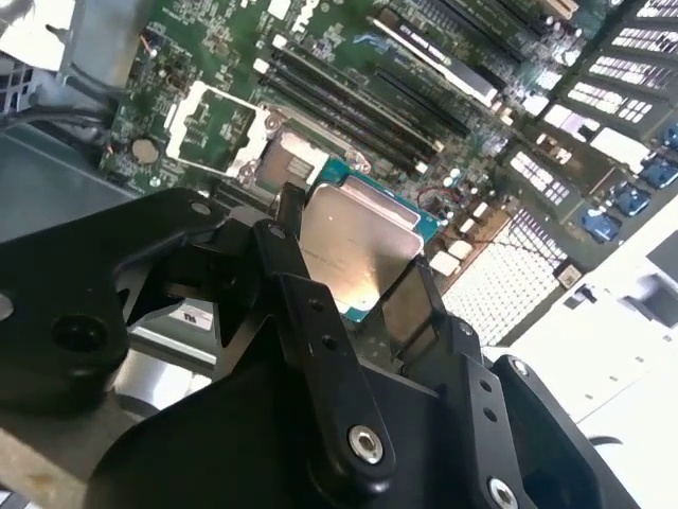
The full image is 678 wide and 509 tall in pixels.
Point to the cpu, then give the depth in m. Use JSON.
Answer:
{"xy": [355, 249], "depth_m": 0.141}

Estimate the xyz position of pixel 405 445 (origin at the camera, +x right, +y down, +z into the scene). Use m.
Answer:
(0.012, 0.034, 0.073)

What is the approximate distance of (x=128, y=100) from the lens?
32.0 centimetres

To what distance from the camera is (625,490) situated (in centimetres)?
8.5

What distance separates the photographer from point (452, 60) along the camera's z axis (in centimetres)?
24.7

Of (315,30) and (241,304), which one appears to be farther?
(315,30)

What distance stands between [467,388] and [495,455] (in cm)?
1.6

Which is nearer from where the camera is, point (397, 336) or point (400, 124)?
point (397, 336)

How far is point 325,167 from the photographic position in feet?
0.429

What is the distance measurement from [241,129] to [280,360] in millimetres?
287

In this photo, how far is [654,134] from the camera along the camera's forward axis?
0.233 meters

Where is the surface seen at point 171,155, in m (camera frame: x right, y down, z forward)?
(-0.124, -0.073, 0.309)

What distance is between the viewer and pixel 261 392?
0.238 feet

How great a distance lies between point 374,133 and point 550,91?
0.140 metres

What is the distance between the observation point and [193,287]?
0.100 metres

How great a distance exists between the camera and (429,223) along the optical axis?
140 millimetres

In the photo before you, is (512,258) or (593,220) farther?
(512,258)

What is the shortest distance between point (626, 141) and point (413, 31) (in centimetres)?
14.1
